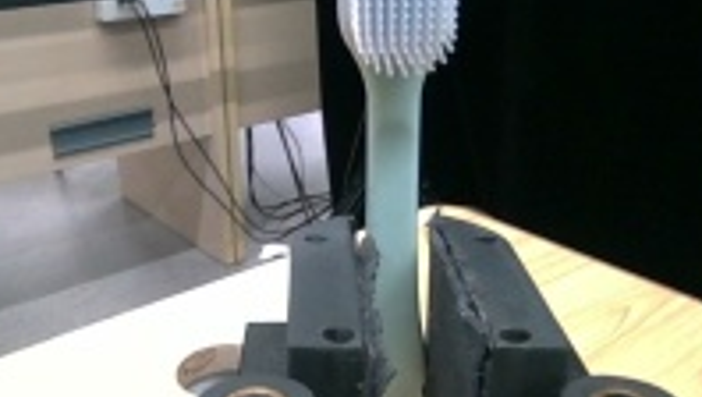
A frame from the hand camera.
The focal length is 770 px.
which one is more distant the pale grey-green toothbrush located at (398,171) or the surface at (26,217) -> The surface at (26,217).
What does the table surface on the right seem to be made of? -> Wood, or a wood-look laminate
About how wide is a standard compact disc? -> A standard compact disc is about 12 centimetres across.
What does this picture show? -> A brush with a pale handle and light bristles stands upright between the two jaws of a gripper, with a tabletop, some furniture and loose cables behind it.
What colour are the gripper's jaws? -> The gripper's jaws are dark grey, almost black.
